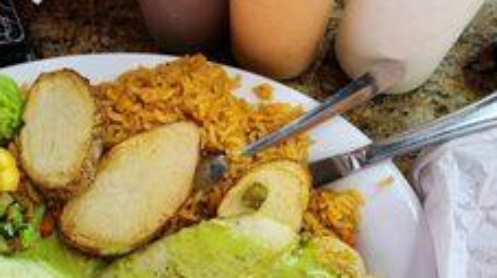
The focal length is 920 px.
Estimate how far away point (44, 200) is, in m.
0.452
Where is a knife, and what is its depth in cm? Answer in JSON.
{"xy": [428, 134], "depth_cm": 44.5}
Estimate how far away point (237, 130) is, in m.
0.460
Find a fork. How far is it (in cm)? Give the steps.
Position in the image: (307, 121)
Edges: (193, 182), (403, 66)
Size in the image = √((403 - 193)² + (182 - 66)²) = 240 px
True size ≈ 12.3 cm
Depth = focal length × true size / size in the image = 920 × 12.3 / 240 = 47.1 cm
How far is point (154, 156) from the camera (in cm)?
45.1
